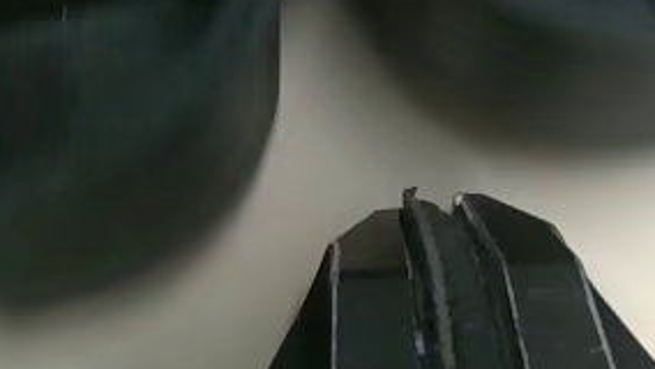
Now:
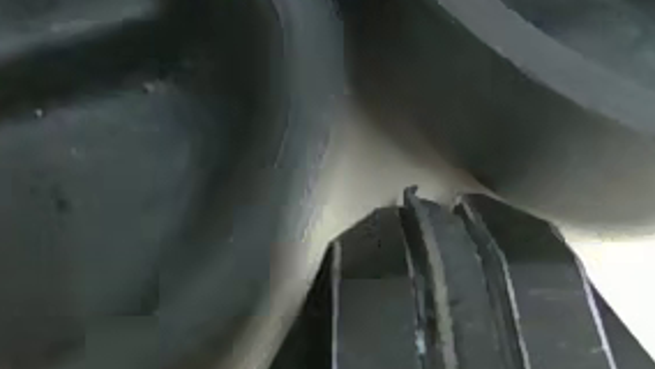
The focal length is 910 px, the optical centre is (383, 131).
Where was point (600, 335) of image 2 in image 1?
on the gripper
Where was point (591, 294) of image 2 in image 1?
on the gripper
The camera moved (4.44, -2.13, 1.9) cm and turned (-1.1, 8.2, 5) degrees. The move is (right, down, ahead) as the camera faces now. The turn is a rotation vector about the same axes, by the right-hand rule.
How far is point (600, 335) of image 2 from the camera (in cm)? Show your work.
Same point in image 1: it moves with the camera, so can't triangulate
Estimated depth ~ 6.8 cm
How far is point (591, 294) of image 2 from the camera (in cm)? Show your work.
Same point in image 1: it moves with the camera, so can't triangulate
Estimated depth ~ 7.2 cm
